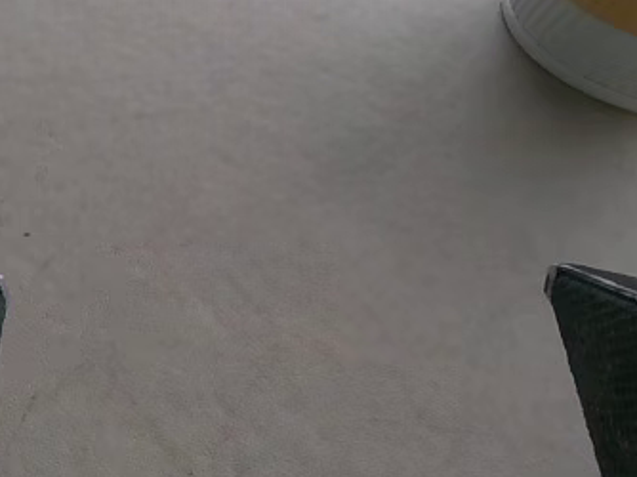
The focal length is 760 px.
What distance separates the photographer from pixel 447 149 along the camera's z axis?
0.187m

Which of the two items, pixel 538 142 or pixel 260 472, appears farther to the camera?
pixel 538 142

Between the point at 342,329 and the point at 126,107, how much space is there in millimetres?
77

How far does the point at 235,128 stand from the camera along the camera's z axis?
182 mm

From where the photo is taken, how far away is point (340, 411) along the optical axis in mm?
143

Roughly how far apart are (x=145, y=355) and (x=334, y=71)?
95 mm

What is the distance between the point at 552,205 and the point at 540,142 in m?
0.020

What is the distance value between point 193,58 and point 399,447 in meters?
0.112

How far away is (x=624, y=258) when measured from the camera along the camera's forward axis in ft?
0.575

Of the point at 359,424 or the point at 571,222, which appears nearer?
the point at 359,424

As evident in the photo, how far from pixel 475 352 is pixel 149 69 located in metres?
0.105

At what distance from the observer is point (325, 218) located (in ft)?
0.556

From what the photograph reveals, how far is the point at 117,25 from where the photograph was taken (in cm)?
19.9

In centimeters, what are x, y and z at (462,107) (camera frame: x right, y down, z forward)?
(3.6, -3.3, 19.6)

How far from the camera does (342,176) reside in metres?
0.177

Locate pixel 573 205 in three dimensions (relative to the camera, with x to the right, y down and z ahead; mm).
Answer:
(57, -8, 182)

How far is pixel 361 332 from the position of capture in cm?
15.3

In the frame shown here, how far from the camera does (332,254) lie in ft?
0.536

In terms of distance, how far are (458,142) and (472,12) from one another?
54mm

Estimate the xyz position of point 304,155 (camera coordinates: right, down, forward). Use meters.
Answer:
(-0.004, -0.020, 0.180)

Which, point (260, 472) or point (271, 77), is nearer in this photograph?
point (260, 472)
